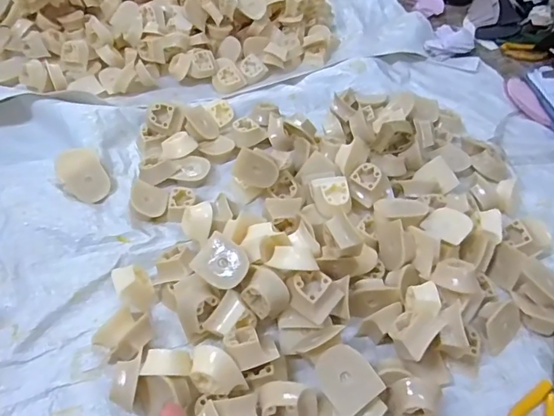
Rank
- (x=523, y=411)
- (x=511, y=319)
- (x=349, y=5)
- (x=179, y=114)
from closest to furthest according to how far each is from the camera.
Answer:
(x=523, y=411)
(x=511, y=319)
(x=179, y=114)
(x=349, y=5)

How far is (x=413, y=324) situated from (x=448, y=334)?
1.18 inches

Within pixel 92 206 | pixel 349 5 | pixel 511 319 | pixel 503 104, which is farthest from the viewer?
pixel 349 5

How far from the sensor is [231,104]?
0.659 metres

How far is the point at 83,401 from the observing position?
400mm

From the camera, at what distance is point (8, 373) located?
1.327 feet

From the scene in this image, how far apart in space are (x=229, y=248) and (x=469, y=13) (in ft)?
2.578

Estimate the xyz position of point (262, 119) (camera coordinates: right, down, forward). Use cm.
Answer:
(-2.0, -11.9, 63.8)

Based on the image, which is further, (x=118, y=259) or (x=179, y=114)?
(x=179, y=114)

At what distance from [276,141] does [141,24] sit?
0.274 m

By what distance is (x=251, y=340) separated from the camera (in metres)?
0.401

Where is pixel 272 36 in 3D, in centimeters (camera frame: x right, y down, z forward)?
(-0.7, -27.8, 77.3)

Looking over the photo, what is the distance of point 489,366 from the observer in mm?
455

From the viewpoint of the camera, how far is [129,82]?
26.44 inches

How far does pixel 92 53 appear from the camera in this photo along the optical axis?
69.5cm

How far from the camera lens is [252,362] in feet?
1.303

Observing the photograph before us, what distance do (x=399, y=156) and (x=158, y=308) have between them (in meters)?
0.338

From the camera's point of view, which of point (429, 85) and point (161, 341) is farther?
point (429, 85)

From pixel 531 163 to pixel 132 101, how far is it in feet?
1.817

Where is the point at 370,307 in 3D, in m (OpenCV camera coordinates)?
(0.090, 0.096, 0.469)

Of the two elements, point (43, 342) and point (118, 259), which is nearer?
point (43, 342)

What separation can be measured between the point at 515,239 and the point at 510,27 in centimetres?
55.5

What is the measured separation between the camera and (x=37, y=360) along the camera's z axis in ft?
1.366
